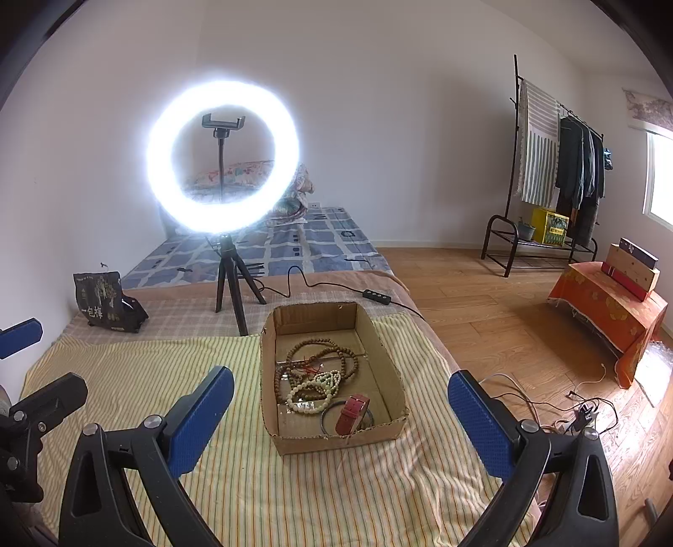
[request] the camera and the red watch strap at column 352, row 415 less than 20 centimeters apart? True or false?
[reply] false
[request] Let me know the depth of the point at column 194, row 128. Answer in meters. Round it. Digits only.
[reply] 1.24
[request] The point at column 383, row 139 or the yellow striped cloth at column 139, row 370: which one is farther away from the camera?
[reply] point at column 383, row 139
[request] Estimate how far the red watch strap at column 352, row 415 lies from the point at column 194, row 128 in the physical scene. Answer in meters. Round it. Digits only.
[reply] 1.82
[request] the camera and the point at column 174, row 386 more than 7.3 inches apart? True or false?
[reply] true
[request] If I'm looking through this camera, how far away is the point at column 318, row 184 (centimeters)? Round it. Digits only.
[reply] 163
